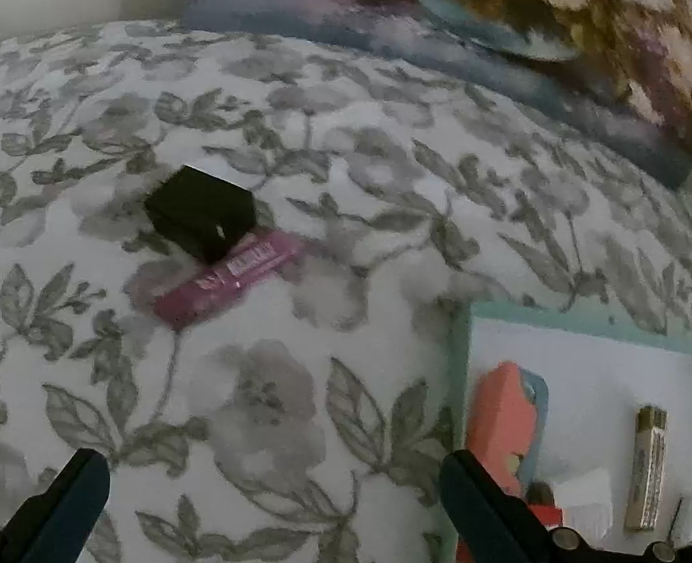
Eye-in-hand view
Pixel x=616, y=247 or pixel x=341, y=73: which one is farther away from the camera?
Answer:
Of pixel x=616, y=247 and pixel x=341, y=73, the camera is farther from pixel x=341, y=73.
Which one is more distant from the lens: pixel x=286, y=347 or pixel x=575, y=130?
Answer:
Of pixel x=286, y=347 and pixel x=575, y=130, the more distant from the viewpoint is pixel x=575, y=130.
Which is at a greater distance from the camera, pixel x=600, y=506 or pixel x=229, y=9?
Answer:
Of pixel x=600, y=506 and pixel x=229, y=9, the one sitting further away is pixel x=229, y=9.
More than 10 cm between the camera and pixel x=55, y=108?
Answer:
yes
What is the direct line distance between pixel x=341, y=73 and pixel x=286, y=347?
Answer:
Between pixel x=341, y=73 and pixel x=286, y=347, the distance is 25.7 cm.
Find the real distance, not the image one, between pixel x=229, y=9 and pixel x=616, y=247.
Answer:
In the real scene, pixel x=229, y=9 and pixel x=616, y=247 are separated by 41.6 cm, point to point.
